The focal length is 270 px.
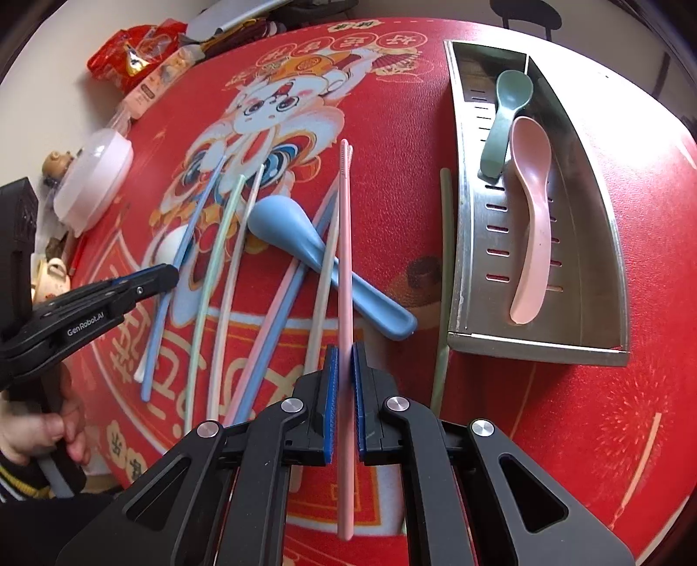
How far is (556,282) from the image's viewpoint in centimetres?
12.3

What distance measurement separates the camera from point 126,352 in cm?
20.3

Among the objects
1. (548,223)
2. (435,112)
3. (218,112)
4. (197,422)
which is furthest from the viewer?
(218,112)

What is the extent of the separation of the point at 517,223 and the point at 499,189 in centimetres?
2.8

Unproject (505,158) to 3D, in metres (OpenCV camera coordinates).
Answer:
(0.119, -0.096, 0.155)

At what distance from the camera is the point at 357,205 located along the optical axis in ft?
0.572

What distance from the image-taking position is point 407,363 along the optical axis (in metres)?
0.137

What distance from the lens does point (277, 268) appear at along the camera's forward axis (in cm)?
17.7

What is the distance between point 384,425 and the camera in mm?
73

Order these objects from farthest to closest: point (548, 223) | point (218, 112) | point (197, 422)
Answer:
point (218, 112) > point (197, 422) > point (548, 223)

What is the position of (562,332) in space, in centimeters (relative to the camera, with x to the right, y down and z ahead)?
(12.4, 2.4, 11.4)

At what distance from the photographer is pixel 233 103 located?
0.285 meters

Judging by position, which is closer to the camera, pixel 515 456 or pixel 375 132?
pixel 515 456

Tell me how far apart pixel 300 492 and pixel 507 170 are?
0.827 ft

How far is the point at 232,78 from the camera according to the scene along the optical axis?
0.333 meters

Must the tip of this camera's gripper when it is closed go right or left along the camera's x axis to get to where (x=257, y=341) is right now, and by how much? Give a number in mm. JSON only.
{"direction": "left", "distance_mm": 55}

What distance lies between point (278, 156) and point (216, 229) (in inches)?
3.31

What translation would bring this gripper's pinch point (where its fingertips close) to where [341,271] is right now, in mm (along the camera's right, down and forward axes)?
(-2, -45, 3)

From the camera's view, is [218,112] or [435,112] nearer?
[435,112]

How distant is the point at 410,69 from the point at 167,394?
15.59 inches

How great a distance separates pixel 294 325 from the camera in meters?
0.161

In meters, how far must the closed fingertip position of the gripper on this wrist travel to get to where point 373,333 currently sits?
0.026

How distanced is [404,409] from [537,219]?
12.3 centimetres

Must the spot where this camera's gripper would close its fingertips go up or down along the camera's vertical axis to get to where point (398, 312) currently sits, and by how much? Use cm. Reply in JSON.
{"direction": "up", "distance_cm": 2.5}

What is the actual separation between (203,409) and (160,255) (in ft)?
0.453

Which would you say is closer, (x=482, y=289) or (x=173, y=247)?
(x=482, y=289)

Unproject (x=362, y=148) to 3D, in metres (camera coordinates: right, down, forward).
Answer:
(0.015, -0.110, 0.190)
